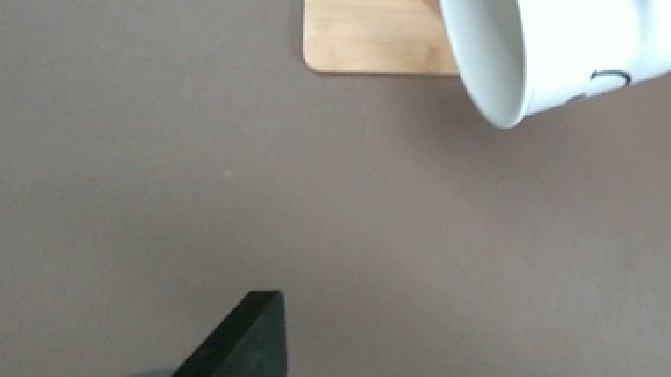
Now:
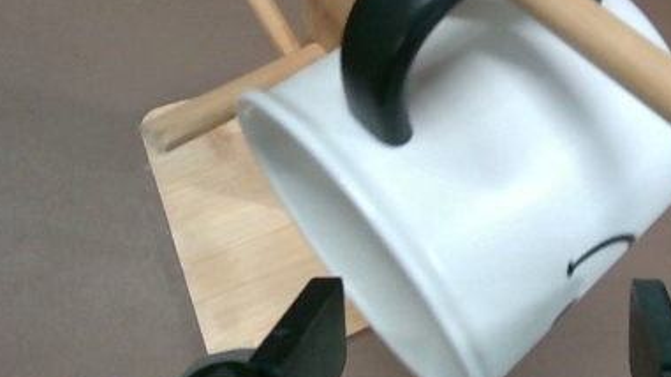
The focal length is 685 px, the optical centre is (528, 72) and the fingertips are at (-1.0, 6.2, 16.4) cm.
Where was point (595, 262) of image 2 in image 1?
[605, 80]
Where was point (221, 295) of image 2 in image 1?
[324, 6]
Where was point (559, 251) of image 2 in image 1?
[594, 62]
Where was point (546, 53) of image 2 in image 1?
out of view
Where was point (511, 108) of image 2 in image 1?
out of view
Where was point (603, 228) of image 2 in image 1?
[620, 63]
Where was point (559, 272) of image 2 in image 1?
[587, 73]
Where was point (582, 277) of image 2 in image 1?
[594, 84]
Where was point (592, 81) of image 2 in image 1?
out of view
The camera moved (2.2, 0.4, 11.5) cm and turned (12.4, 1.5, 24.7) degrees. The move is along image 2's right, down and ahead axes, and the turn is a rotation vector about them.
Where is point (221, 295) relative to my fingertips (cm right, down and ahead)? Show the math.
In image 1: (324, 6)
Lens distortion: small
With the camera's turn undone = (324, 6) rotated by (-12.4, -1.5, -24.7) degrees = (324, 248)
Shift in x = 324 - 221 = 103 px
Pixels from centre = 324 - 528 = -204 px
Depth = (focal length * move right - pixels from centre * move ahead) / shift = (685 * 2.2 - (-204) * 11.5) / 103 = (1507 - (-2346)) / 103 = 3853 / 103 = 37.4 cm
Right of the camera ≈ -17.0 cm
Down from the camera ≈ 12.3 cm
Offset = (right, down, depth) - fingertips = (-17.0, 12.3, 37.4) - (-1.0, 6.2, 16.4) = (-16.0, 6.1, 21.0) cm
Would the fingertips close on that exact spot? no
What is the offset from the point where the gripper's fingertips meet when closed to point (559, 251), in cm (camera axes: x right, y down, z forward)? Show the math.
In image 1: (594, 62)
Lens distortion: small
With the camera's turn undone = (594, 62) rotated by (-12.4, -1.5, -24.7) degrees = (599, 184)
Shift in y = 184 - 251 = -67 px
Pixels from centre = 184 - 72 = 112 px
Depth = (focal length * move down - pixels from centre * move ahead) / shift = (685 * 0.4 - 112 * 11.5) / (-67) = (274 - 1288) / (-67) = -1014 / (-67) = 15.1 cm
Right of the camera = (x - centre x) * depth / focal length = (559 - 528) * 15.1 / 685 = 0.7 cm
Down from the camera = (y - centre y) * depth / focal length = (251 - 72) * 15.1 / 685 = 3.9 cm
Offset = (right, down, depth) - fingertips = (0.7, 3.9, 15.1) - (-1.0, 6.2, 16.4) = (1.7, -2.3, -1.3) cm
Would the fingertips close on that exact spot? no
